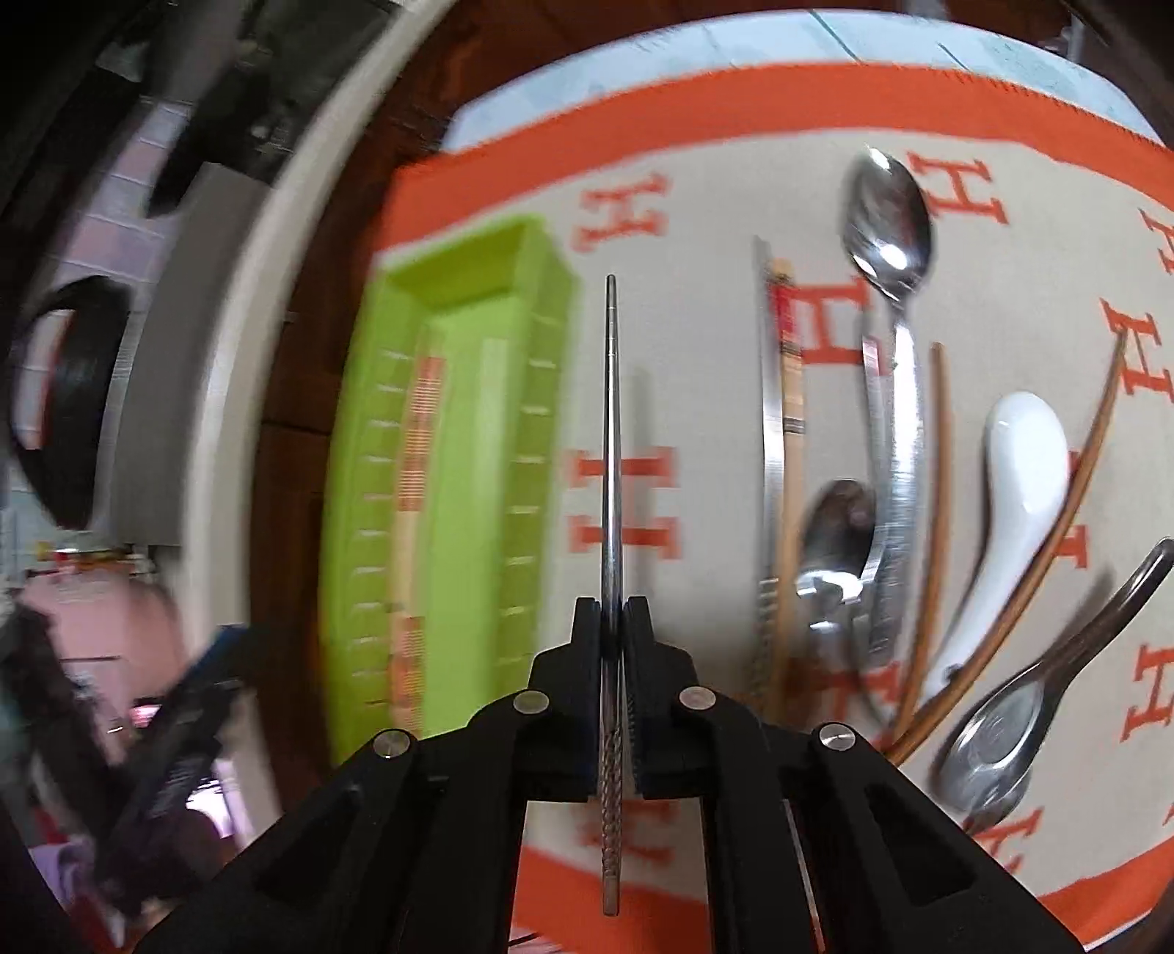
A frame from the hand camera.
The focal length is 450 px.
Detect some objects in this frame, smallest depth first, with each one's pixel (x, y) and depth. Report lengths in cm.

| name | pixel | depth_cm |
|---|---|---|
| silver metal spoon | [887, 231] | 12.3 |
| silver metal spoon | [839, 528] | 14.1 |
| wooden chopstick | [788, 546] | 14.9 |
| green plastic tray | [493, 304] | 21.9 |

